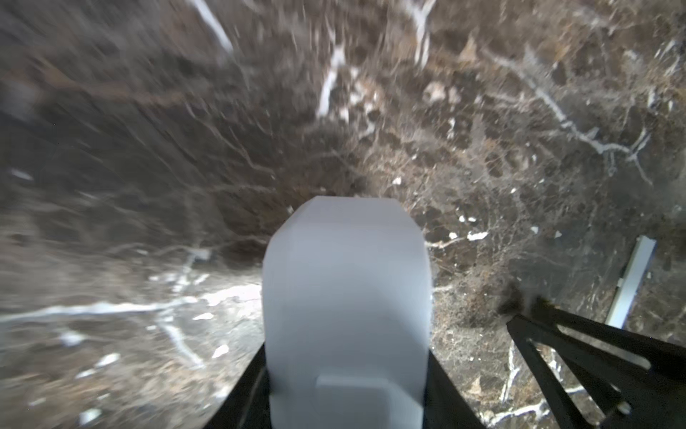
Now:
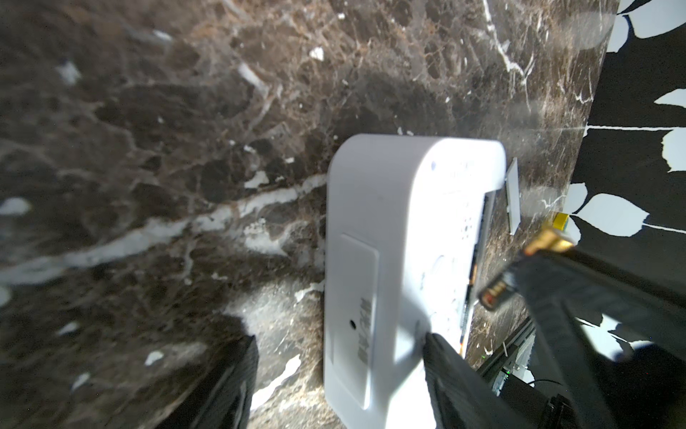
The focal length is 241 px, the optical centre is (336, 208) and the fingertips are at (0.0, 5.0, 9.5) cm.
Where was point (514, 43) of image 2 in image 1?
[606, 128]
